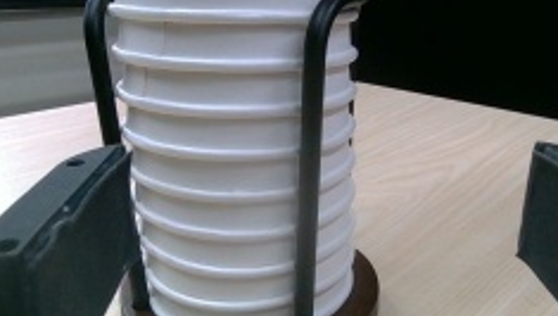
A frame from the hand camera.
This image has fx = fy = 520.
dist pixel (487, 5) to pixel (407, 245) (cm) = 92.7
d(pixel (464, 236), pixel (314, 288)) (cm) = 13.0
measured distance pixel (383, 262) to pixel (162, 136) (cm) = 14.1
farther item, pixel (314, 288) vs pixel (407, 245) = pixel (407, 245)
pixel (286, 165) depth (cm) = 16.4
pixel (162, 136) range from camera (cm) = 16.3
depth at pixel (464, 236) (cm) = 28.1
